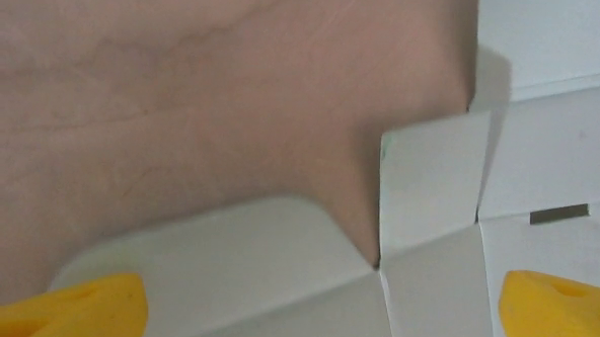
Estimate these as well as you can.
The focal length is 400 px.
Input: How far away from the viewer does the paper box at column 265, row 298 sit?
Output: 119 mm
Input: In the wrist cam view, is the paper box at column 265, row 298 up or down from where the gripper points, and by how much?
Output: Down 22 mm
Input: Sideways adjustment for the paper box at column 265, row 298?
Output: Left 17 mm
